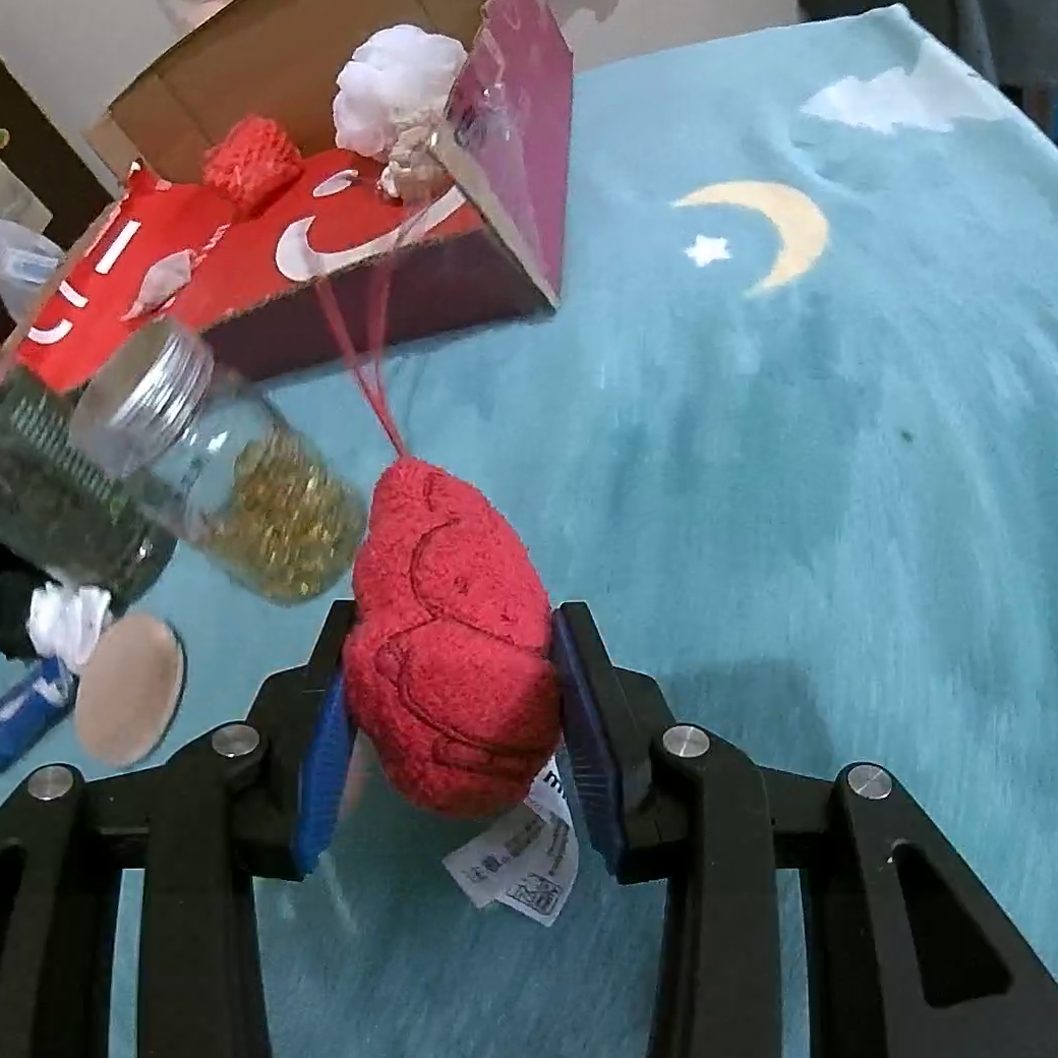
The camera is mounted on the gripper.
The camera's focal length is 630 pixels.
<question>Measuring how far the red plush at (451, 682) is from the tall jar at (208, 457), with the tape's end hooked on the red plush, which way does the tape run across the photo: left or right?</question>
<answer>left</answer>
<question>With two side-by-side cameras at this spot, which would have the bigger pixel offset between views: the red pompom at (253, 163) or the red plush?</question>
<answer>the red plush</answer>
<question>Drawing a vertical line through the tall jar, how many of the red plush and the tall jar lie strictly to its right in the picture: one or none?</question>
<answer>one</answer>
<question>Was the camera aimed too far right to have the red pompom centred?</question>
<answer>yes</answer>
